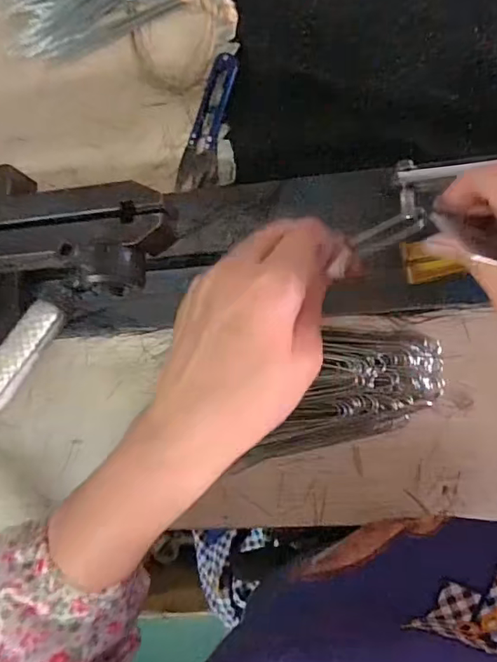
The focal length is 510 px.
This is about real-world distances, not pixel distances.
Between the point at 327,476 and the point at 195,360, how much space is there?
0.215 meters

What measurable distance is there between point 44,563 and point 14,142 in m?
0.343

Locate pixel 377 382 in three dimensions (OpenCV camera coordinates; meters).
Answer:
(0.091, 0.036, 0.350)

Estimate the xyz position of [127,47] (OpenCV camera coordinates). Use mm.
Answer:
(-103, -243, 438)

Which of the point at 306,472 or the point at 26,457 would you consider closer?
the point at 306,472

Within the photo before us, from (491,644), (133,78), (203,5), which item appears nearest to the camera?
(491,644)

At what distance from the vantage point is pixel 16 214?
0.267 metres

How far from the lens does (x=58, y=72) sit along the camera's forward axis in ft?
1.467

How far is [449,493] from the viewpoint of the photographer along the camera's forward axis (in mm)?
373

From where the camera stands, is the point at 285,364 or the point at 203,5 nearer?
the point at 285,364

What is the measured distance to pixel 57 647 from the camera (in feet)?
0.794

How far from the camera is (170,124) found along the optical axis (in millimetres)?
430

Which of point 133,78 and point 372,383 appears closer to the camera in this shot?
point 372,383

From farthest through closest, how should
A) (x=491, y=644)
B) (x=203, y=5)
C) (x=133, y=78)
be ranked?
1. (x=133, y=78)
2. (x=203, y=5)
3. (x=491, y=644)

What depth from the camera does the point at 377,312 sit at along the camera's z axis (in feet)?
1.299

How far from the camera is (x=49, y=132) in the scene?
0.442 meters

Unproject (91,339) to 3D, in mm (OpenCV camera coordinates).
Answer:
(-130, 7, 431)

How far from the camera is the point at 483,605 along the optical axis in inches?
9.08

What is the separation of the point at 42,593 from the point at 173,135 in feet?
1.127

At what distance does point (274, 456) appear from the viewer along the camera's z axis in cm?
39.9

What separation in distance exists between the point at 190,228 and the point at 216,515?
0.225 m

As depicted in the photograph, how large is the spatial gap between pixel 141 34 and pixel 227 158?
13.6 centimetres

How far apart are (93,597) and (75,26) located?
44.1 centimetres
